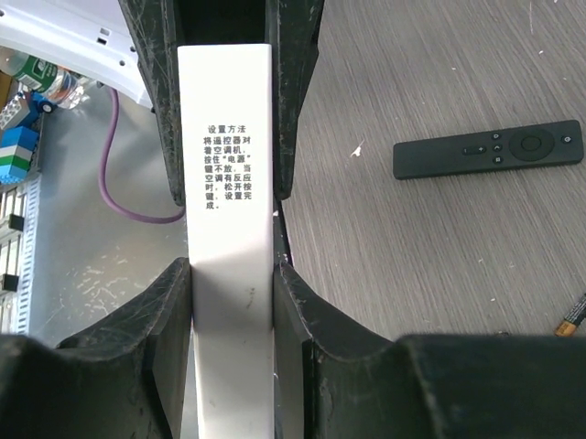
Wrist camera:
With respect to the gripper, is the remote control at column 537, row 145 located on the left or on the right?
right
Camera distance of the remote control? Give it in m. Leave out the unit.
0.339
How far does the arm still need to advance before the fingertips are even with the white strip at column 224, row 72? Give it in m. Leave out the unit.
0.031
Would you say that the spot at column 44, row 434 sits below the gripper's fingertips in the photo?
yes
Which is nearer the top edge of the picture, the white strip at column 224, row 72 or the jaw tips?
the white strip at column 224, row 72
